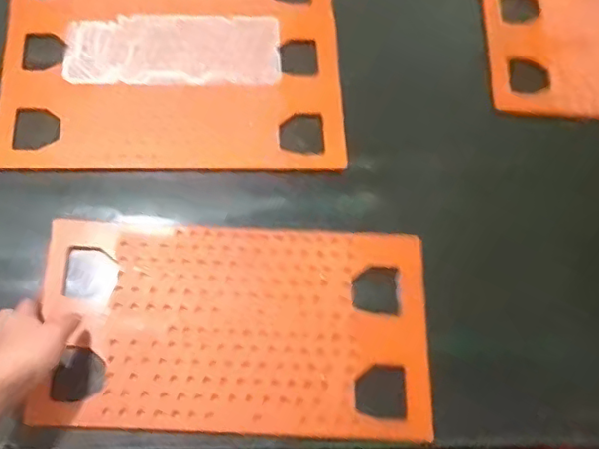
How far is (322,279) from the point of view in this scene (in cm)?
67.5

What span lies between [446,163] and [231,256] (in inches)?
12.93

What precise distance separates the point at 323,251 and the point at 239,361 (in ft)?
0.539

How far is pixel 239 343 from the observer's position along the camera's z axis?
63.5 cm

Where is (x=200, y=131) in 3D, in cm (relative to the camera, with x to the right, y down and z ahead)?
(-12.6, -11.6, 72.8)

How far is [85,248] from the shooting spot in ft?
2.126

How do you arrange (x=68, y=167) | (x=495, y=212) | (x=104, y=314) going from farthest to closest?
(x=495, y=212)
(x=68, y=167)
(x=104, y=314)

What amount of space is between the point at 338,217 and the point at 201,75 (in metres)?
0.257

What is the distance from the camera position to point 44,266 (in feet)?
2.128

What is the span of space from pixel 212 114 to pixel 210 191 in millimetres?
102

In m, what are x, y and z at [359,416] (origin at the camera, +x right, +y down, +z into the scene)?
(0.063, 0.208, 0.619)

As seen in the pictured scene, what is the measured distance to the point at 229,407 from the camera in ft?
1.982

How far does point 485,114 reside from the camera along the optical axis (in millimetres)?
814

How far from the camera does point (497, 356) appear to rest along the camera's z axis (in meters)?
0.704

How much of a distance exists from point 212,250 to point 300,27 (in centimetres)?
34.3

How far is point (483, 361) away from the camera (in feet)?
2.319

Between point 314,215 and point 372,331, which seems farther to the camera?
point 314,215

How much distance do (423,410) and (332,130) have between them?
1.174 feet

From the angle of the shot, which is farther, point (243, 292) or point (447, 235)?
point (447, 235)

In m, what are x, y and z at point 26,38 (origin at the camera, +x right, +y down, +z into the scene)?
(-0.358, -0.243, 0.741)

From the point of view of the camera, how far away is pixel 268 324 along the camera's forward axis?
64.3 centimetres

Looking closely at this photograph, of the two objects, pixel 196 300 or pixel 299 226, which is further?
pixel 299 226

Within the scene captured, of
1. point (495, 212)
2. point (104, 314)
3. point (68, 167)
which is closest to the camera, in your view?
point (104, 314)
